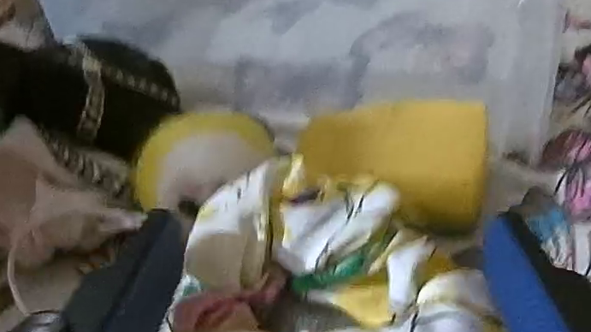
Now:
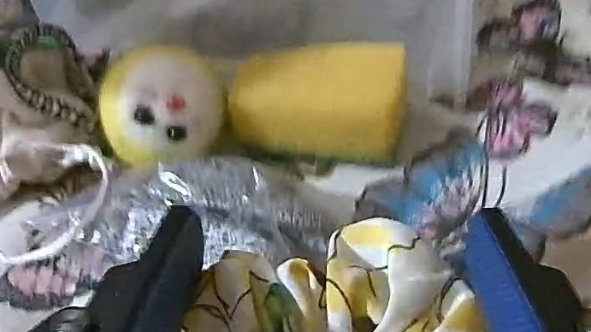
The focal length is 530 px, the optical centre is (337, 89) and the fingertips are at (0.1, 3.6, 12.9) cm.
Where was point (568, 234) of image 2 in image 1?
out of view
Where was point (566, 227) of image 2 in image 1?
out of view
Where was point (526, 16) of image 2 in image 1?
[589, 61]
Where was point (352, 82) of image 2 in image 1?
[431, 144]
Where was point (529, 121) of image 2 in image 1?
out of view
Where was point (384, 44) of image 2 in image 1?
[463, 102]
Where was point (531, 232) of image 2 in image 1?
out of view
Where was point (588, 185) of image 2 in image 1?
out of view
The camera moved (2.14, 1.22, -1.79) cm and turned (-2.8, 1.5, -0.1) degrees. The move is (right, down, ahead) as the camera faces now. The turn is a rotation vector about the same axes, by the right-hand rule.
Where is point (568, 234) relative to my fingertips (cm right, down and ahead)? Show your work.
In image 1: out of view, so can't triangulate
Depth ≈ 13.7 cm
Right of the camera ≈ 6.6 cm
Down from the camera ≈ 4.2 cm
From the fingertips = (right, down, depth) - fingertips = (6.6, 4.2, 13.7) - (0.1, 3.6, 12.9) = (6.5, 0.6, 0.8) cm
Between the fingers? no
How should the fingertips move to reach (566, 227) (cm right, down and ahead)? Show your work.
In image 1: out of view, so can't triangulate
Depth ≈ 13.9 cm
Right of the camera ≈ 6.6 cm
Down from the camera ≈ 4.0 cm
From the fingertips = (right, down, depth) - fingertips = (6.6, 4.0, 13.9) - (0.1, 3.6, 12.9) = (6.5, 0.4, 1.0) cm
Between the fingers? no
